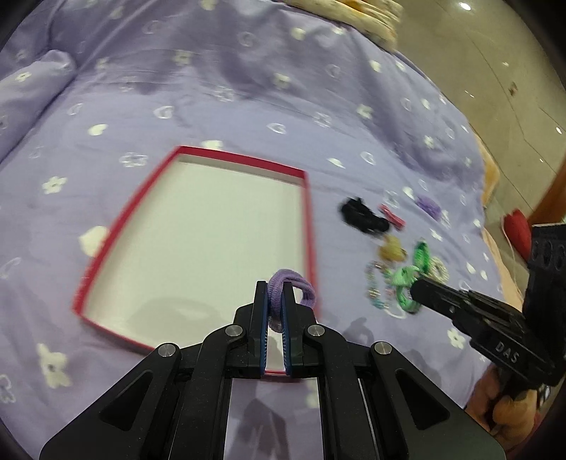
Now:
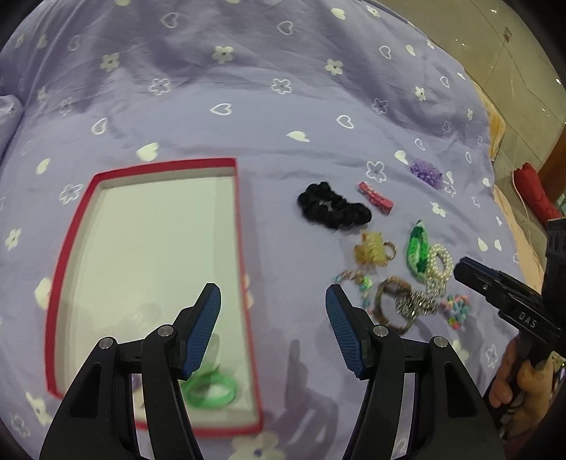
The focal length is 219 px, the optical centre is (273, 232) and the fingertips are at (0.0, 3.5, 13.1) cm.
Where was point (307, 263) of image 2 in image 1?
[349, 252]
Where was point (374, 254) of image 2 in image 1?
[395, 251]
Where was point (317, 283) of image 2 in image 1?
[353, 268]
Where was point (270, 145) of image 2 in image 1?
[315, 165]
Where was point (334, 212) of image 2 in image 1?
[366, 221]
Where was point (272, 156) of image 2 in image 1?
[317, 173]
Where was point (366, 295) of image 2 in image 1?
[389, 280]
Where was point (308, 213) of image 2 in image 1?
[349, 218]
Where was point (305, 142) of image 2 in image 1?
[340, 167]
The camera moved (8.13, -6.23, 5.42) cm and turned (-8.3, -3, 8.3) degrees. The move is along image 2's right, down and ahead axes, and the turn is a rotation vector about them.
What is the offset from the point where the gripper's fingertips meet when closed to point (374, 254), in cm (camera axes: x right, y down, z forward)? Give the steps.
Match in image 1: (395, 251)
Lens distortion: noticeable, but triangulation still works here
Without the rotation = (395, 251) rotated by (8.3, 3, -8.3) degrees = (410, 200)
Shift in y = 200 − 254 = -54 px
Pixels from centre = 200 − 232 = -32 px
Depth = (focal length × move down − pixels from centre × move ahead) / shift = (219 × (-6.23) − (-32) × 5.42) / (-54) = (-1364.37 − (-173.44)) / (-54) = -1190.93 / (-54) = 22.1 cm
Right of the camera ≈ 11.1 cm
Down from the camera ≈ 2.4 cm
From the fingertips = (right, down, depth) − fingertips = (11.1, 2.4, 22.1) − (0.0, 3.5, 13.1) = (11.1, -1.1, 9.0) cm
Between the fingers? no
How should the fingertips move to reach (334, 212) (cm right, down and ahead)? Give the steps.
Match in image 1: (366, 221)
Lens distortion: too large to triangulate
Depth ≈ 24.6 cm
Right of the camera ≈ 7.2 cm
Down from the camera ≈ -2.4 cm
From the fingertips = (right, down, depth) − fingertips = (7.2, -2.4, 24.6) − (0.0, 3.5, 13.1) = (7.2, -5.9, 11.5) cm
Between the fingers? no
